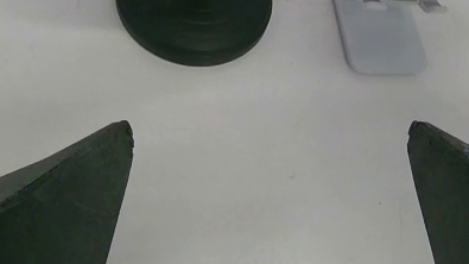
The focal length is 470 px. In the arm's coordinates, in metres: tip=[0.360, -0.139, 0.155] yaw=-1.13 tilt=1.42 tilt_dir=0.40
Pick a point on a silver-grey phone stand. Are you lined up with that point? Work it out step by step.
Silver-grey phone stand: pixel (381, 2)
Going straight down, the gripper lands at: (212, 230)
Offset right in the picture ≈ 0.104 m
Offset up in the picture ≈ 0.152 m
Picture right, in the arm's axes = (cos(yaw), sin(yaw)) = (cos(-1.13), sin(-1.13)) = (0.427, -0.904)
Picture up, in the arm's axes = (-sin(yaw), cos(yaw)) = (0.904, 0.427)
Move = offset right × picture right + offset up × picture up = 0.104 × (0.427, -0.904) + 0.152 × (0.904, 0.427) = (0.182, -0.029) m
New position = tip + move = (0.360, -0.139) + (0.182, -0.029) = (0.542, -0.168) m
Distance to move = √(0.182² + (-0.029)²) = 0.184 m
Lined up (within 0.02 m)? 0.184 ≥ 0.02, so no
